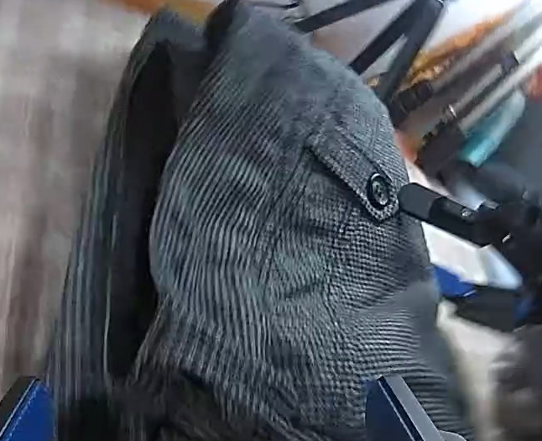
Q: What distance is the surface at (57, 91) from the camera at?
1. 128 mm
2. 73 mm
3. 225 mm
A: 3
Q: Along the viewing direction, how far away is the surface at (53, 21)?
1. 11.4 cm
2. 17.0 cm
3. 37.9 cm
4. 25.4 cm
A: 4
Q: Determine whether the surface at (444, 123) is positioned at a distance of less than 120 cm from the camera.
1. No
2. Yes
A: 2
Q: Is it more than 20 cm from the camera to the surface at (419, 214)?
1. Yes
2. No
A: 1
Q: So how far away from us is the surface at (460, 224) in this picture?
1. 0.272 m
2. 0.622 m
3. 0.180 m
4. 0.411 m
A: 1
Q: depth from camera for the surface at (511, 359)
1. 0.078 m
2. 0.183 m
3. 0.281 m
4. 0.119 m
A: 3
